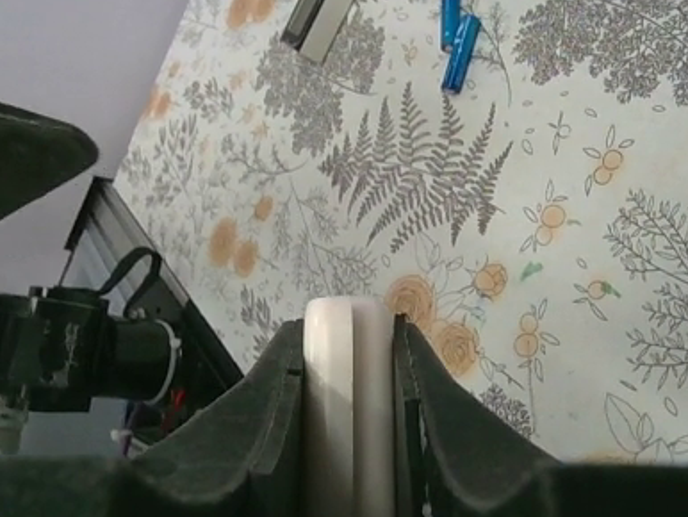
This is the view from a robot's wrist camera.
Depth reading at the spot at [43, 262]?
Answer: Roughly 78.0 centimeters from the viewpoint.
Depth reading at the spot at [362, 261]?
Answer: Roughly 41.8 centimeters from the viewpoint.
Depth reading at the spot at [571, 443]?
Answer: Roughly 29.2 centimeters from the viewpoint.
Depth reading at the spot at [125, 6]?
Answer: Roughly 70.4 centimeters from the viewpoint.
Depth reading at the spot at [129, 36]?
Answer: Roughly 71.8 centimeters from the viewpoint.
